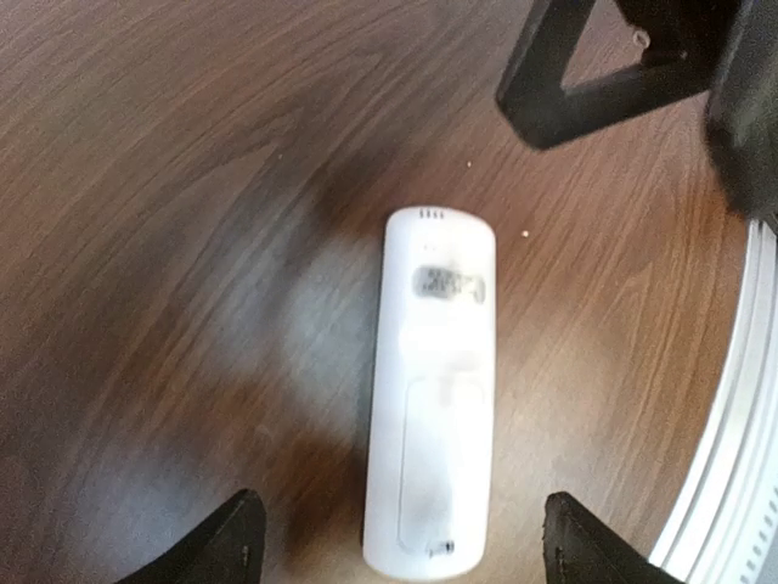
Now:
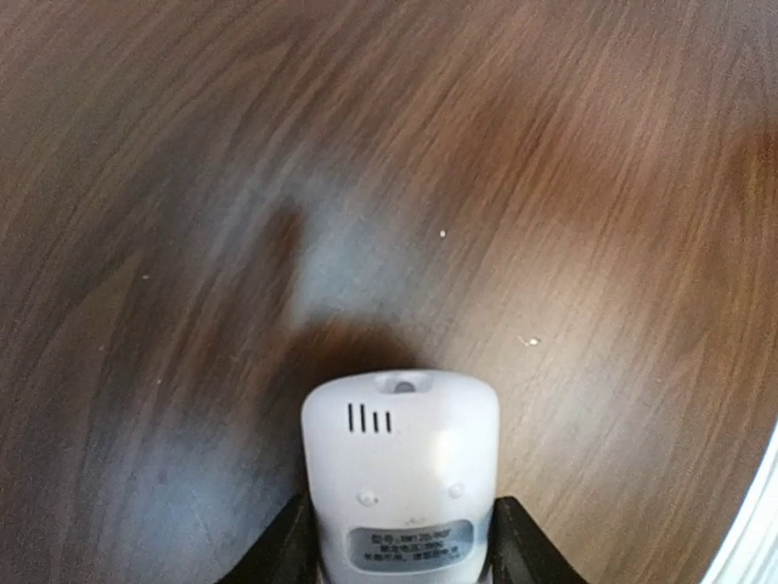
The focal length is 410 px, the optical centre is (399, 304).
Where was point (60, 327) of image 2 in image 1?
[202, 178]
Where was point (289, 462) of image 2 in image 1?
[363, 280]
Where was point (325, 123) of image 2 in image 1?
[403, 98]
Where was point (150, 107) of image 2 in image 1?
[292, 69]
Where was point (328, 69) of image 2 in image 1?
[405, 72]
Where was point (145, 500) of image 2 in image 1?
[238, 303]
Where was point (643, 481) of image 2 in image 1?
[615, 357]
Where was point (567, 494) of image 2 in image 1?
[557, 347]
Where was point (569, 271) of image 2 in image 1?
[547, 199]
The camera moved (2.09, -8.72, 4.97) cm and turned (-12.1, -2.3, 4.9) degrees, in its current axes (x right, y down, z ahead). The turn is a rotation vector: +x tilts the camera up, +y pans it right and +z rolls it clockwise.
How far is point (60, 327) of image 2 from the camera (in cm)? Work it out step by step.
Match in image 1: (202, 178)
Lens distortion: too large to triangulate
Depth ~ 9.7 cm
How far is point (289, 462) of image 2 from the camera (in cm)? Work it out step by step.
Match in image 1: (363, 280)
Lens distortion: too large to triangulate
Depth ~ 10.7 cm
